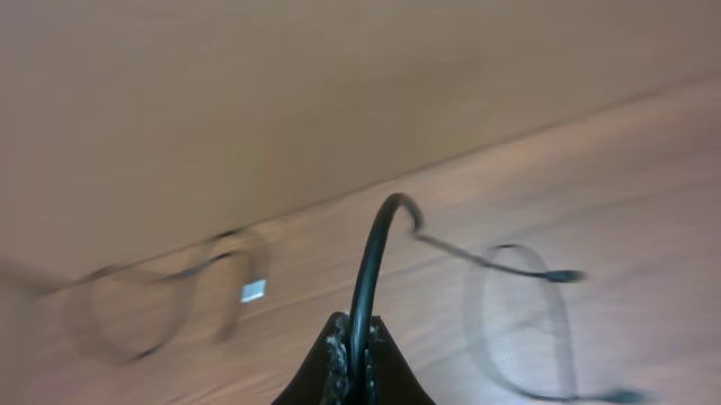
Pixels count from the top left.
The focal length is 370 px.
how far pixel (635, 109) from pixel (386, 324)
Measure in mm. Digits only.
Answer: 541
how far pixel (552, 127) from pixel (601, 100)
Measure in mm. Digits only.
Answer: 81
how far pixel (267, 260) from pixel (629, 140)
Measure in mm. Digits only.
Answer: 625
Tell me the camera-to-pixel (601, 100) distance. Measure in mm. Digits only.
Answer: 594
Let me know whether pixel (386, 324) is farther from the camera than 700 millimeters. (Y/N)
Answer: N
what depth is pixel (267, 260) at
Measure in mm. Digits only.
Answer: 631
